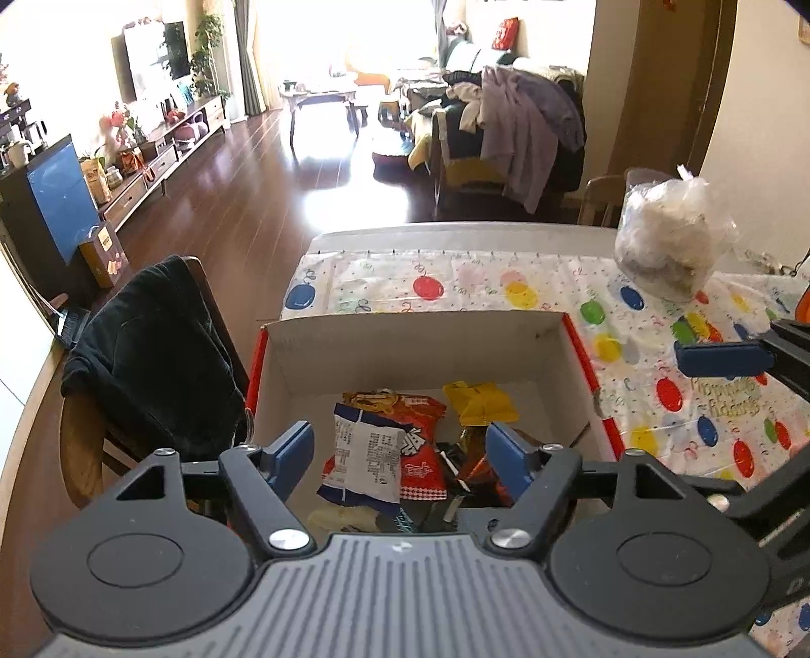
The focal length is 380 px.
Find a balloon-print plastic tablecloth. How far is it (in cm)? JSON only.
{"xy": [456, 284], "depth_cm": 51.6}
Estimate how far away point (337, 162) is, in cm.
267.7
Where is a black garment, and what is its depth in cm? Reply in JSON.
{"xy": [152, 355], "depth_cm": 47.2}
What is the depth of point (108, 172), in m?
1.785
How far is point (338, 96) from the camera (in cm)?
276.0
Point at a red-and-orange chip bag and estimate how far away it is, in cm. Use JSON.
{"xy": [419, 424], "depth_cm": 32.6}
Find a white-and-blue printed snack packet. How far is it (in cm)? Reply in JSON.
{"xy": [367, 456], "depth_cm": 28.1}
